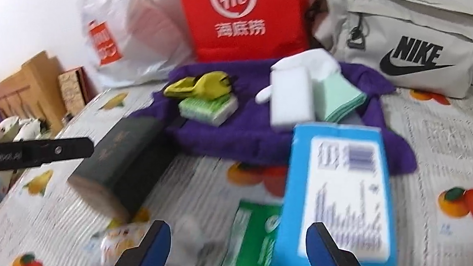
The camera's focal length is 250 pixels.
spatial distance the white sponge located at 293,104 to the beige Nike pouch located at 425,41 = 27.1 centimetres.
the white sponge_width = 5.4 centimetres.
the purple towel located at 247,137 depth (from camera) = 28.2 centimetres.
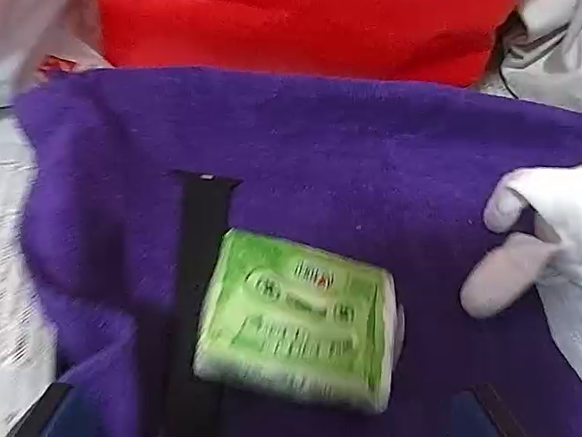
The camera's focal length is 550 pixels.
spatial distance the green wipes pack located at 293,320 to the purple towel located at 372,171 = 11.4 centimetres.
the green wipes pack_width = 7.6 centimetres.
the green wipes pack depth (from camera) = 19.6 centimetres.
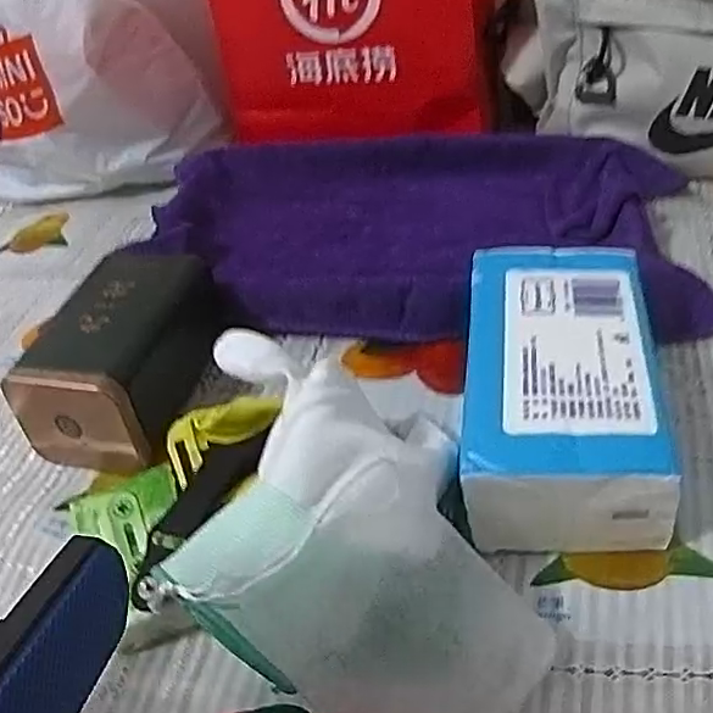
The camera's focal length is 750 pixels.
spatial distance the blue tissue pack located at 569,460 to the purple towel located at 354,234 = 30.0 centimetres.
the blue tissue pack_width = 8.7 centimetres.
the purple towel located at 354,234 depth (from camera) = 54.0 centimetres.
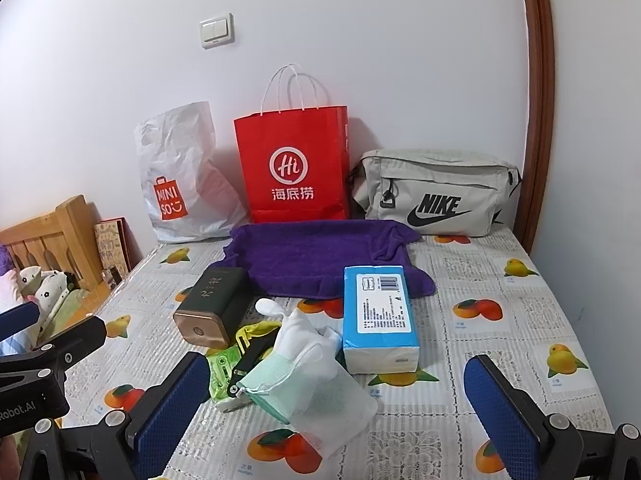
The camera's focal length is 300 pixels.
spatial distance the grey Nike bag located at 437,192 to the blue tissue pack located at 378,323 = 36.6 centimetres.
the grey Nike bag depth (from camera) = 59.1 centimetres.
